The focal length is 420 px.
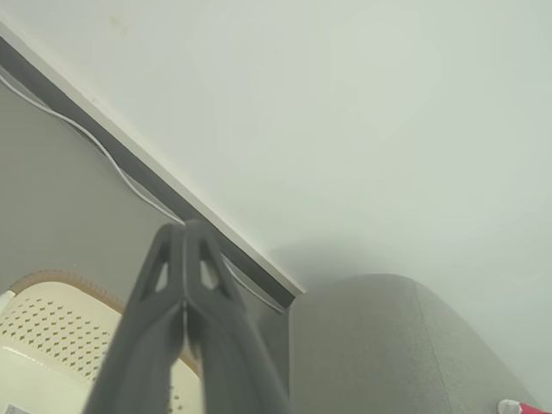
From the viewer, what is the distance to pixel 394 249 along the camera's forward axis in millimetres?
939

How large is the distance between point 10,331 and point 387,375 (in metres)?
0.517

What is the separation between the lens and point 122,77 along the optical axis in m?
0.709

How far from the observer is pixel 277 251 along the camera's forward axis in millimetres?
972

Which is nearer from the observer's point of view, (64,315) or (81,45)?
(64,315)

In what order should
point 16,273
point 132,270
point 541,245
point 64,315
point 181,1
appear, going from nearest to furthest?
1. point 64,315
2. point 16,273
3. point 181,1
4. point 132,270
5. point 541,245

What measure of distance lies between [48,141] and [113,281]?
0.910 ft

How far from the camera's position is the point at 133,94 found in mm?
731

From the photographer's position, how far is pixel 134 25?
65.0 cm

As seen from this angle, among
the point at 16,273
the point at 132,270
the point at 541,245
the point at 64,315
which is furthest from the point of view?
the point at 541,245

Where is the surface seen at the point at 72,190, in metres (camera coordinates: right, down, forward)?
(-0.351, -0.028, 0.690)

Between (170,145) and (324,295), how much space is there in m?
0.410

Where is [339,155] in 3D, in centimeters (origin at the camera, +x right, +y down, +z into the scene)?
(11.1, -9.3, 79.6)

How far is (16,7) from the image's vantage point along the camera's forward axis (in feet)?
2.067

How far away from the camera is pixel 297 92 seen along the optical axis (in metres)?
0.719

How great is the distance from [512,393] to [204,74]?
70.1cm

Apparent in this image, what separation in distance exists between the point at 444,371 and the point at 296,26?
1.777 ft

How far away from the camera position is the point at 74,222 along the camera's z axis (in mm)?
666

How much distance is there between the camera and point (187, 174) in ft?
2.763

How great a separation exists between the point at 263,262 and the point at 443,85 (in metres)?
0.507

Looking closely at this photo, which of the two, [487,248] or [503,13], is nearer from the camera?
[503,13]

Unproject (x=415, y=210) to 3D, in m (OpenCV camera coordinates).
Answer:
(0.261, 0.007, 0.869)

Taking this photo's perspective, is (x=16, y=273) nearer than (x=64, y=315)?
No
